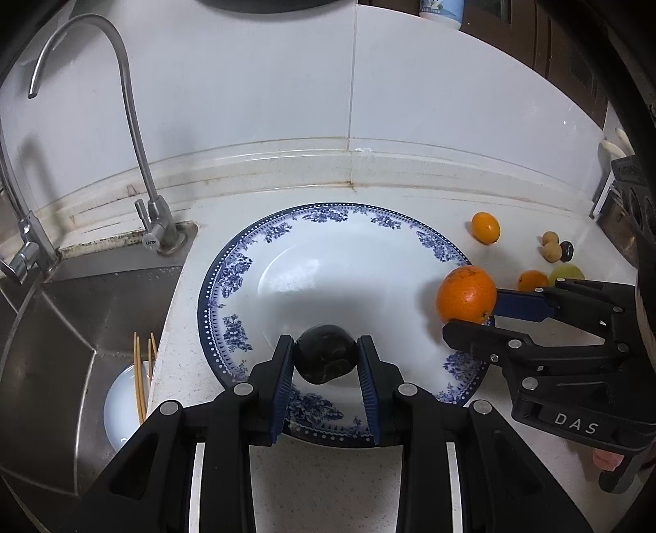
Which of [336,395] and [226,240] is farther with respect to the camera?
[226,240]

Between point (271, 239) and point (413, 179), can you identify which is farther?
point (413, 179)

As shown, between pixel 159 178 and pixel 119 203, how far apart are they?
0.085 metres

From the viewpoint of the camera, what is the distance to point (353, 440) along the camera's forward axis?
0.338ft

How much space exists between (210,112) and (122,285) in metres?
0.230

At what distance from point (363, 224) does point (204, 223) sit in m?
0.170

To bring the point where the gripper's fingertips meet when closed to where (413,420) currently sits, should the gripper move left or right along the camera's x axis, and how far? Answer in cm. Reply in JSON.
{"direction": "right", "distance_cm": 2.6}

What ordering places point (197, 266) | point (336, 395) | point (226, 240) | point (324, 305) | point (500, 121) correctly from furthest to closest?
point (500, 121) → point (226, 240) → point (197, 266) → point (324, 305) → point (336, 395)

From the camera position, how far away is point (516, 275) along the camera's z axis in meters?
0.206

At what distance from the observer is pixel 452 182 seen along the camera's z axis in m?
0.319

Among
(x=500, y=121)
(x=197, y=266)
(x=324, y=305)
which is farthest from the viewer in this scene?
(x=500, y=121)

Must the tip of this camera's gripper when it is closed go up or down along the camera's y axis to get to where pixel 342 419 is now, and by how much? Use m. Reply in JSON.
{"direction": "down", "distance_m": 0.037}

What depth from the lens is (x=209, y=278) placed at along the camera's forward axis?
0.173 metres

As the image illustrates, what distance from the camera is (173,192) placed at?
0.277 metres

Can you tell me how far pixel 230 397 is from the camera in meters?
0.072

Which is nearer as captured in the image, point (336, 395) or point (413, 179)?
point (336, 395)

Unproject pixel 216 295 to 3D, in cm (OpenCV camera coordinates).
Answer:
(-7.6, 1.2, 16.5)

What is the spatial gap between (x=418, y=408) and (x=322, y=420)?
0.207ft

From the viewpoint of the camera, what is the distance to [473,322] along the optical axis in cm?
11.8

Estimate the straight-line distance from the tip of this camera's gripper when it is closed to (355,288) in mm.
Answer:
65

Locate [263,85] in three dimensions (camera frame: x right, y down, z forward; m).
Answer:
(-0.069, -0.217, 0.216)

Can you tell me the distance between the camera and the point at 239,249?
7.84 inches

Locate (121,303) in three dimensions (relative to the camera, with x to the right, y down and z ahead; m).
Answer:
(-0.266, 0.033, 0.249)

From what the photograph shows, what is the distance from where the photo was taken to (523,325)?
0.164 metres

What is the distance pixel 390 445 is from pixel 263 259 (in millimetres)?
166

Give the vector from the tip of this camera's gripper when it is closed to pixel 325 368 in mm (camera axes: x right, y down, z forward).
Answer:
(1, 5, -24)

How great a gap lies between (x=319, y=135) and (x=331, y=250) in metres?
0.162
